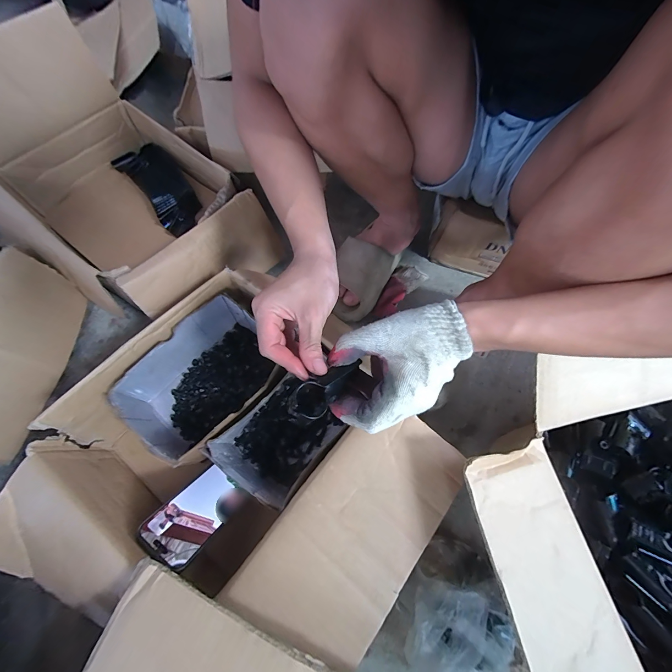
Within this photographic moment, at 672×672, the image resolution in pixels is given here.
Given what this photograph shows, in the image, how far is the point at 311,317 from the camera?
11.58 inches

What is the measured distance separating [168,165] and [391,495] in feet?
2.368

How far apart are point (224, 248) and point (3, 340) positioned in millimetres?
349

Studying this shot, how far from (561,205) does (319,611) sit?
429 millimetres

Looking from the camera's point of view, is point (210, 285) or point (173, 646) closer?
point (173, 646)

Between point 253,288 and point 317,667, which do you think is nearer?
point 317,667

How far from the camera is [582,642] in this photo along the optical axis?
27.1 cm

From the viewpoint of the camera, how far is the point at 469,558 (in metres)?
0.425

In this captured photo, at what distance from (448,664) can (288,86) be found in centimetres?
57.3

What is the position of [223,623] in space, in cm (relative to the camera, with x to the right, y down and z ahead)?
(-9.9, 25.3, 27.1)

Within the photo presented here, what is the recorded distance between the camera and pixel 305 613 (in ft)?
0.977

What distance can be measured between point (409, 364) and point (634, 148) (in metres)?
0.201

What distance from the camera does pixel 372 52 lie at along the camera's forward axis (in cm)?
24.8

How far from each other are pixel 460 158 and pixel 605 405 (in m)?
0.361

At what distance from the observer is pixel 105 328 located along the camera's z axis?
56.7 cm

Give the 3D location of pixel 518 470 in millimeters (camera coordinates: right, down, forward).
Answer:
(193, 142, 326)

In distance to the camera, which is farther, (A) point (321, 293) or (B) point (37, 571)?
(B) point (37, 571)

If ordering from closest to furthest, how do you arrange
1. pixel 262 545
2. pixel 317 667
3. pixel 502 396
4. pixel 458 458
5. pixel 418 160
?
pixel 317 667 → pixel 262 545 → pixel 458 458 → pixel 418 160 → pixel 502 396

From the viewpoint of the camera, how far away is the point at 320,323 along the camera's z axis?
0.299 metres

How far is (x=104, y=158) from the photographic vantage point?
2.111ft

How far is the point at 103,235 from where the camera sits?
2.265 ft

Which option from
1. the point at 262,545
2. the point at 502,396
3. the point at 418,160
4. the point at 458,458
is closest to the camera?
the point at 262,545

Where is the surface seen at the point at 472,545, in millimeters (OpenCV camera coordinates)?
(190, 292, 430)
